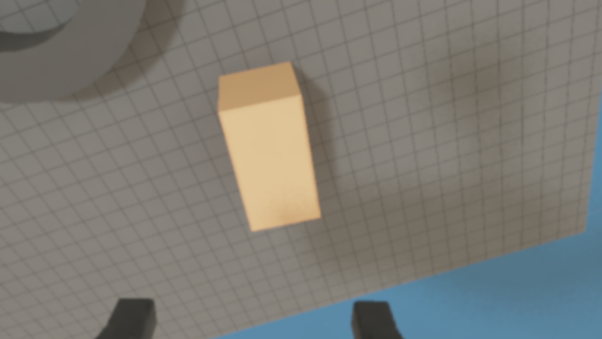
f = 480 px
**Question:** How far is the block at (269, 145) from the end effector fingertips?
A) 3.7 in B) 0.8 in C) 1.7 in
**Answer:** A) 3.7 in

